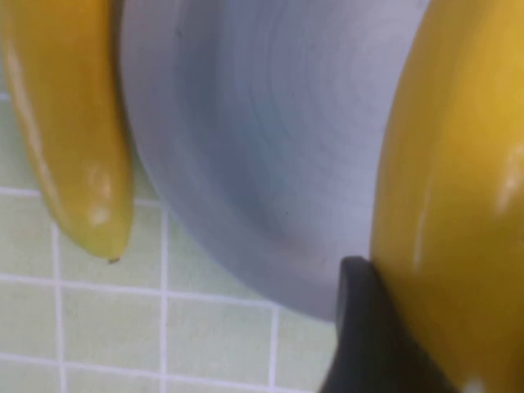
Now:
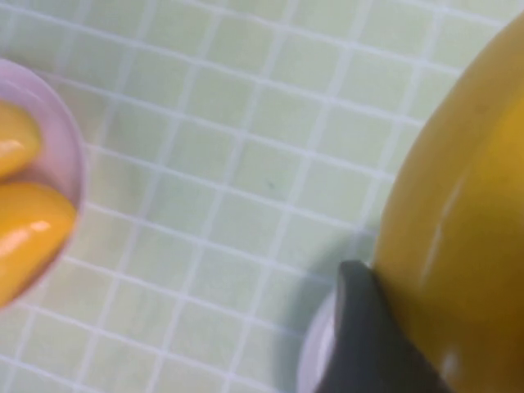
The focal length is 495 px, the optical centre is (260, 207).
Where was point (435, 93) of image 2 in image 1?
out of view
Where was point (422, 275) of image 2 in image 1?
moved
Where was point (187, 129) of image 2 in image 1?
out of view
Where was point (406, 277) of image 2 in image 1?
moved
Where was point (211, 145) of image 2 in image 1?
out of view
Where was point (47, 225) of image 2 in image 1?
out of view
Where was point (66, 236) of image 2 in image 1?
out of view
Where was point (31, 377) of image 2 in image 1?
out of view
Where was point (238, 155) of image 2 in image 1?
out of view
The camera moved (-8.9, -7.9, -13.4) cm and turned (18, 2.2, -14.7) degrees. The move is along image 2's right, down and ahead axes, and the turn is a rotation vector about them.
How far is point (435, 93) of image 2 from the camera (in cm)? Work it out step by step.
Same point in image 1: out of view, so can't triangulate
Depth by eye ≈ 33.1 cm
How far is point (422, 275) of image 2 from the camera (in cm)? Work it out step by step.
Same point in image 1: it moved, so can't triangulate
Depth by eye ≈ 8.8 cm
